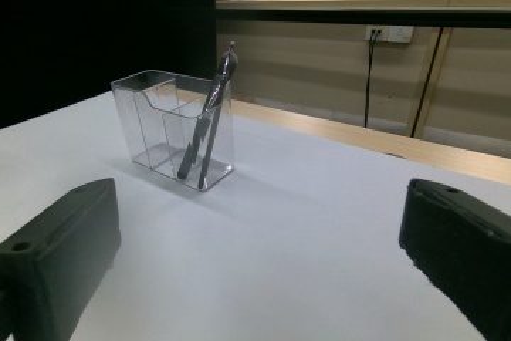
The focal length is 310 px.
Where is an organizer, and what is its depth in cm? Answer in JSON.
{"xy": [161, 97], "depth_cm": 34.5}
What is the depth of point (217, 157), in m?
0.328
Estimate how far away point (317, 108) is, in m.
1.576
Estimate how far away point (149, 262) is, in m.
0.253
